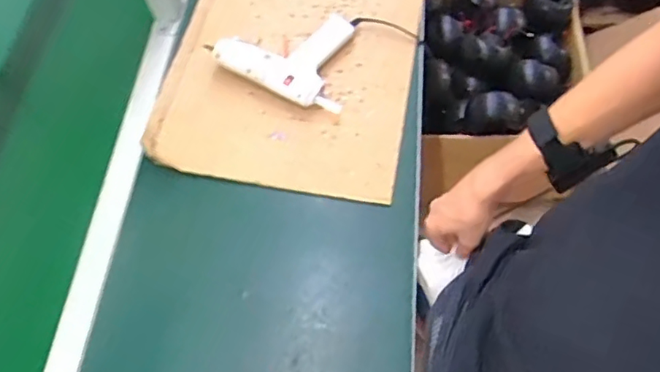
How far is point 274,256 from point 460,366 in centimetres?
32.2

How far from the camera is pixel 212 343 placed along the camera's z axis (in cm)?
69.8

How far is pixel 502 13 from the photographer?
1407 millimetres

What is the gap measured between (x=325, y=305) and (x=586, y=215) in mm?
401

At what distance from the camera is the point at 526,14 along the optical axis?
1386mm

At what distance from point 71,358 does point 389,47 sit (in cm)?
62.0

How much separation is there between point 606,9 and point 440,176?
2.787 ft

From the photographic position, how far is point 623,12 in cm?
164.0

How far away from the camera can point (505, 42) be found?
1341 millimetres

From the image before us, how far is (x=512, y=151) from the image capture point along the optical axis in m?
0.541

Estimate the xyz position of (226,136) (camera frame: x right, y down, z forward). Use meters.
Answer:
(-0.147, -0.071, 0.794)

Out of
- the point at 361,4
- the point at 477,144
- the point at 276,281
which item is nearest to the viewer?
the point at 276,281

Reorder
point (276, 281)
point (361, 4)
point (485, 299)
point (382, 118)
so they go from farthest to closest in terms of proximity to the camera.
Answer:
point (361, 4), point (382, 118), point (276, 281), point (485, 299)

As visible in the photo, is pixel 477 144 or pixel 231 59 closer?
pixel 231 59

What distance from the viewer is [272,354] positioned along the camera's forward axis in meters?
0.675

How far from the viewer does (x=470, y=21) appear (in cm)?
145.3

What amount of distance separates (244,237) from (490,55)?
0.863 meters

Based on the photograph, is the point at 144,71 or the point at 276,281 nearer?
the point at 276,281

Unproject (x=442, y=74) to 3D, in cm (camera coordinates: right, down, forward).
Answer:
(27.1, -27.0, 133.1)

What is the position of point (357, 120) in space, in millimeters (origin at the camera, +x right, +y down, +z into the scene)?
(40, -96, 806)

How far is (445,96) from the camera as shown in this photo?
1.322m

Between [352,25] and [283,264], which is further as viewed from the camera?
[352,25]

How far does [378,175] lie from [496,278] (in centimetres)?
31.5
